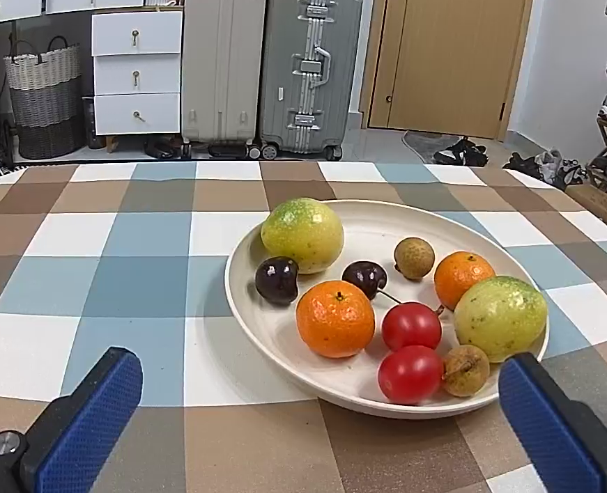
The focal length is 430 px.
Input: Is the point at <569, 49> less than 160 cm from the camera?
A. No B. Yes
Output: A
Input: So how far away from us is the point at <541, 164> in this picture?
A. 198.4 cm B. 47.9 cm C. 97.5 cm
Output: A
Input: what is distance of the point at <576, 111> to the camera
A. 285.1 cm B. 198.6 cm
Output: B
